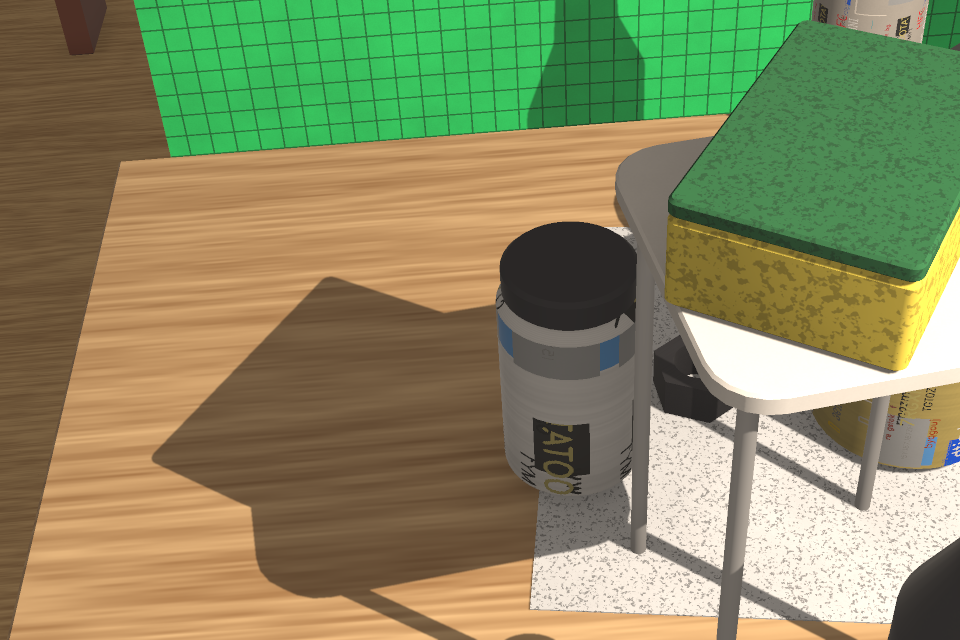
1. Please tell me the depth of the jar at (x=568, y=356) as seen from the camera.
I'd estimate 57.6cm.
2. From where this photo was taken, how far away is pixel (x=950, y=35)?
104.8cm, roughly.
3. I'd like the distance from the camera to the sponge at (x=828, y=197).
Estimated at 40.0cm.
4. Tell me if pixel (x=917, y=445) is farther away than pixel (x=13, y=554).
No.
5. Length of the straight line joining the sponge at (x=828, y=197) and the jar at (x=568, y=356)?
The distance is about 19.3cm.
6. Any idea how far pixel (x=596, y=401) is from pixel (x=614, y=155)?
It comes to 28.0cm.
